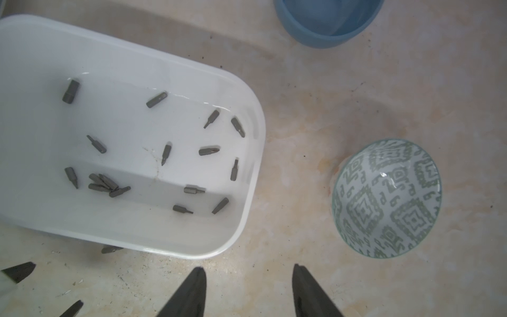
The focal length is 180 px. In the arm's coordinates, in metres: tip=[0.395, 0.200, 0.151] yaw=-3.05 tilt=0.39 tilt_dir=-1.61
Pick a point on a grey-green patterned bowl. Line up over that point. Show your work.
Grey-green patterned bowl: pixel (386, 199)
Where the gripper would land: (247, 215)
Gap right in the image: about 0.181 m
Gap up in the image: about 0.001 m
Image right, in the arm's axes = (cos(yaw), sin(yaw)) = (cos(-3.05), sin(-3.05)) = (-0.996, -0.091)
Image up, in the arm's axes = (-sin(yaw), cos(yaw)) = (0.091, -0.996)
Move = gap right * image right + gap up * image up = 0.181 * (-0.996, -0.091) + 0.001 * (0.091, -0.996) = (-0.180, -0.017) m
Goal = tip + move = (0.395, 0.200) + (-0.180, -0.017) = (0.215, 0.183) m
Length of the move = sqrt((-0.180)^2 + (-0.017)^2) = 0.181 m
Lined up before the move (within 0.02 m)? 0.181 >= 0.02, so no
